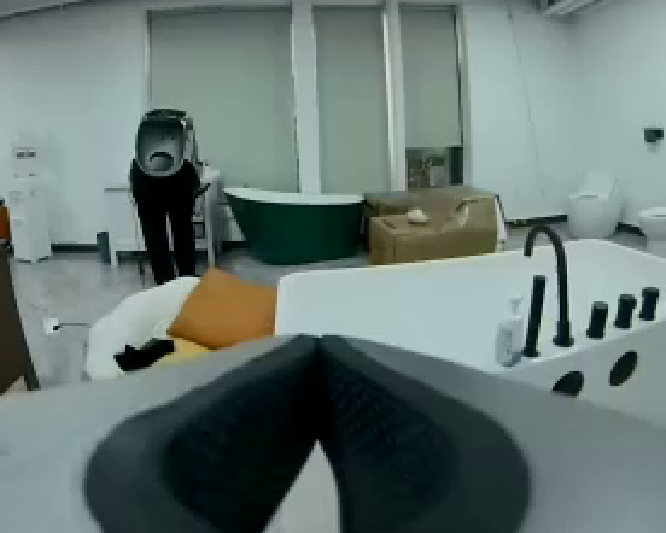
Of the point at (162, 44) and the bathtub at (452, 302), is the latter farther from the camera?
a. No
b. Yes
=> a
